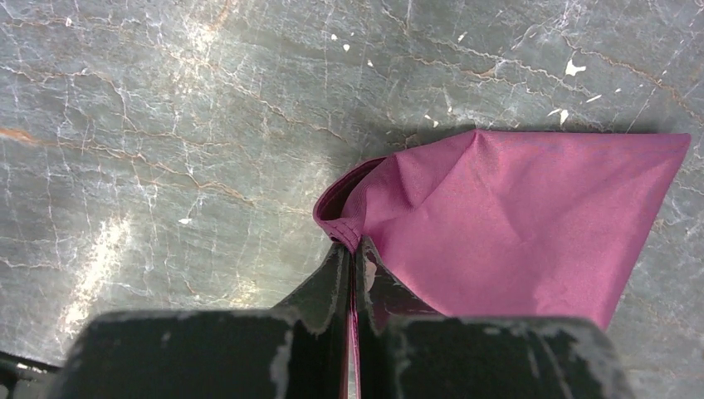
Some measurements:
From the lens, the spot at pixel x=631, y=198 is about 22 cm away.
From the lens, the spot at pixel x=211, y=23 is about 16 cm away.
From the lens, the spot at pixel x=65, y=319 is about 23 cm away.
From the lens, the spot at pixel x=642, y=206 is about 22 cm away.
